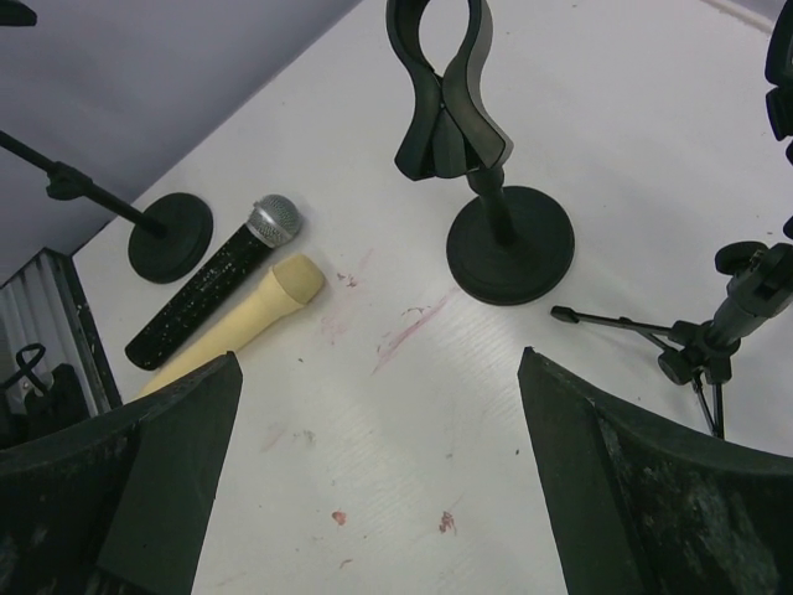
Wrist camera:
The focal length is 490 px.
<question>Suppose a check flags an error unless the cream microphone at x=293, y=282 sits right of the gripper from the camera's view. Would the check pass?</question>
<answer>no</answer>
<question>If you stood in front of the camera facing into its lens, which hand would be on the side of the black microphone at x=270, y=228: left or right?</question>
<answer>right</answer>
